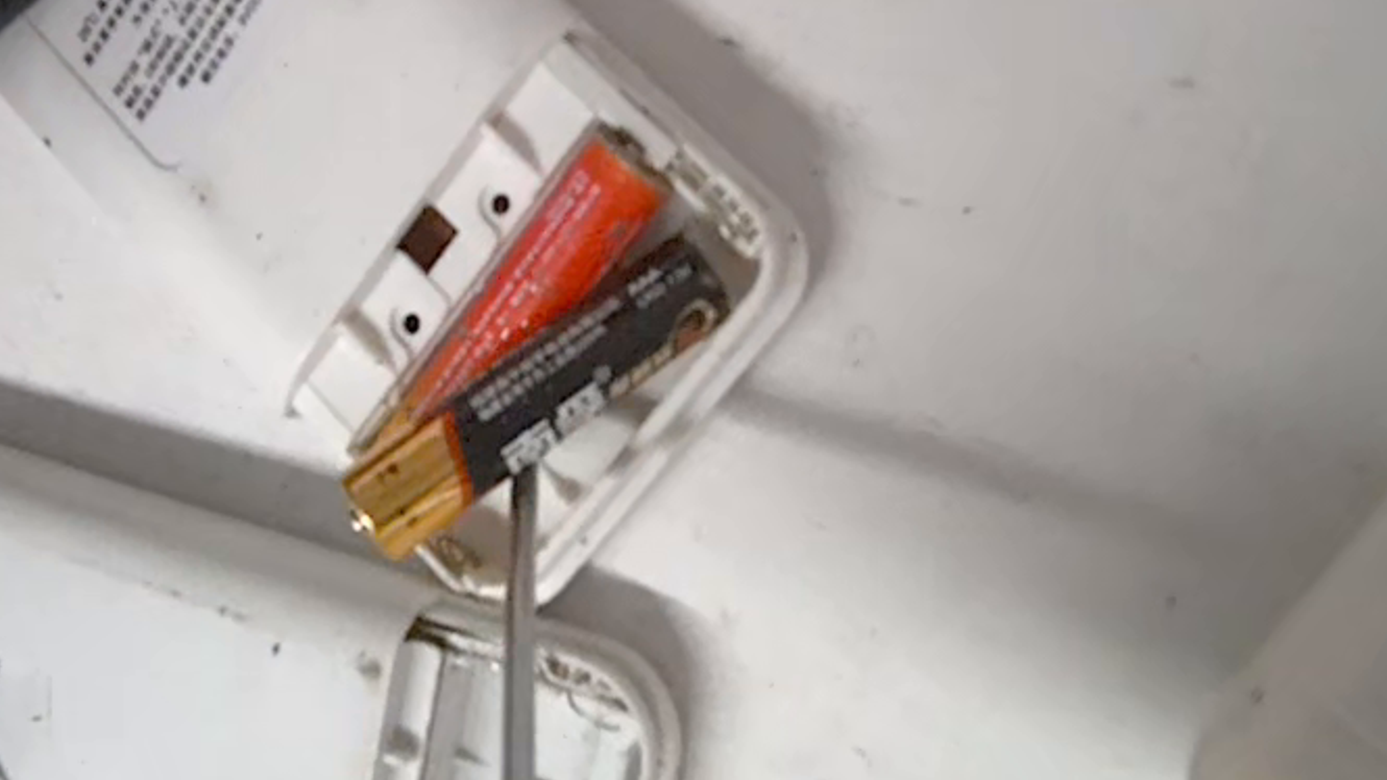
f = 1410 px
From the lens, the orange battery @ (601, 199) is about 144 mm away.
